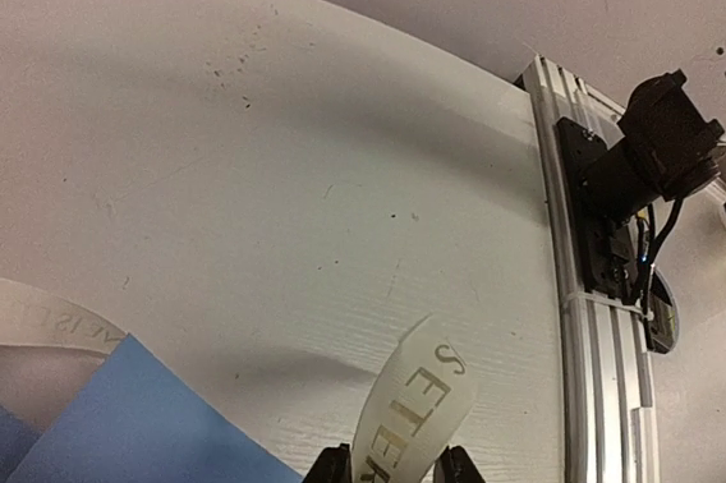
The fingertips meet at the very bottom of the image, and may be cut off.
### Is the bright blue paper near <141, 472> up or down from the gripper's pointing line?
Shift down.

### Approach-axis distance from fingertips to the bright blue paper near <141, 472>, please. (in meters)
About 0.009 m.

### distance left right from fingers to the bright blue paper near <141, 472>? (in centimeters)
8.9 cm left or so.

